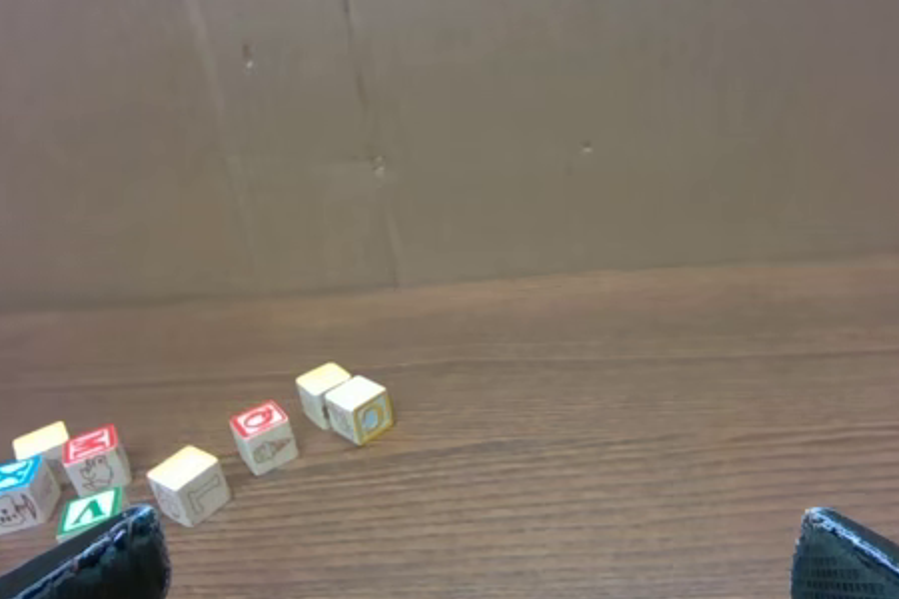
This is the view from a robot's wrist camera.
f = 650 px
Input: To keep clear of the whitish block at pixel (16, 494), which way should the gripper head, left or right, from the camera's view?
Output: right
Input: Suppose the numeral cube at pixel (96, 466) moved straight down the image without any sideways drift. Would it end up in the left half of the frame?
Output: yes
